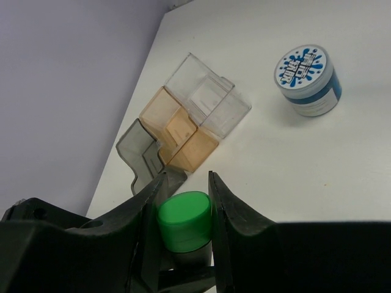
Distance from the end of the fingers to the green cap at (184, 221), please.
41 mm.
